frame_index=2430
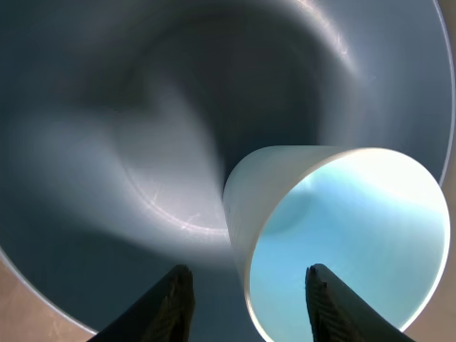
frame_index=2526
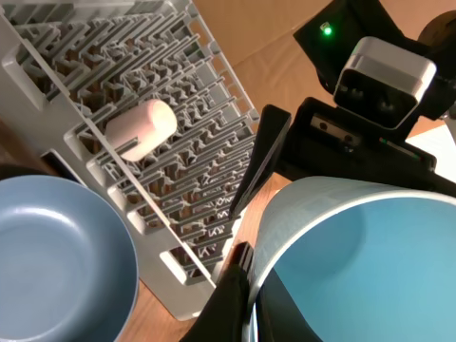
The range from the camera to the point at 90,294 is 37.6 cm.
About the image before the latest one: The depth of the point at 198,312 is 15.2 cm.
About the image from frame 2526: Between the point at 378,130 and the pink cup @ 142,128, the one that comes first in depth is the point at 378,130.
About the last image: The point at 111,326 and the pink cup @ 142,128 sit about 24.7 cm from each other.
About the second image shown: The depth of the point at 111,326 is 35.1 cm.
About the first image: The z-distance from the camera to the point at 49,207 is 13.1 cm.
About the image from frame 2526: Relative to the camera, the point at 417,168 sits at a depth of 19.4 cm.
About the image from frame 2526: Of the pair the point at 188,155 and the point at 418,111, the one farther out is the point at 188,155.
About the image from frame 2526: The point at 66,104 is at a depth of 34.6 cm.
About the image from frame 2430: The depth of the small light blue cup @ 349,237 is 14.5 cm.
